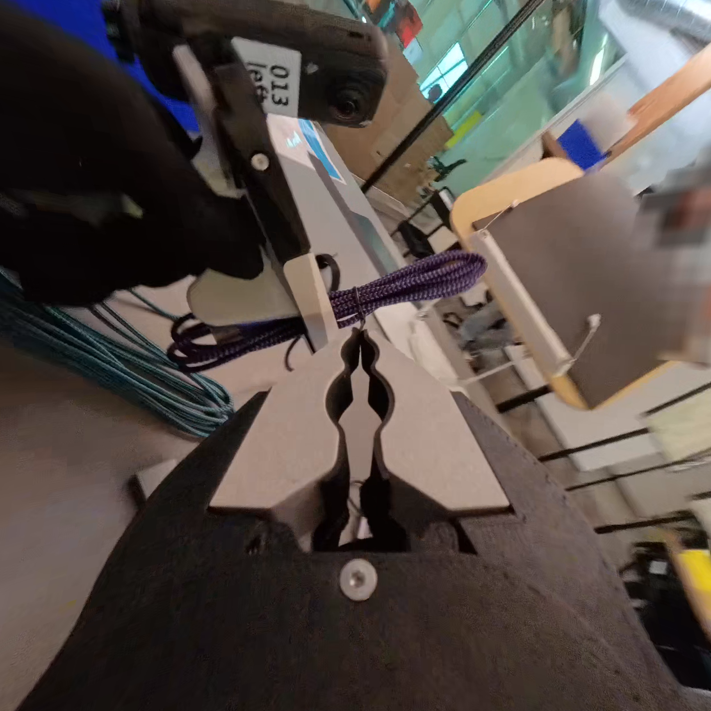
Prompt: Distance of the spot at pixel x=545, y=200 from the lens (cm)? Digits only.
Response: 45

Prompt: How far would I have to move to get from the spot at pixel x=321, y=447 to the spot at pixel x=273, y=312 in a straight line (cm)? Digits only.
Response: 9

Prompt: i need the depth for the spot at pixel x=443, y=508
Use cm. Digits only.
Response: 6

Prompt: Does the gap between the lens and the spot at pixel x=469, y=115 exceed 350 cm?
Response: Yep

Prompt: The spot at pixel x=321, y=447 is less than 13 cm from camera, true?
Response: Yep

Prompt: Does the spot at pixel x=273, y=312 lie beyond 8 cm of the camera?
Response: Yep

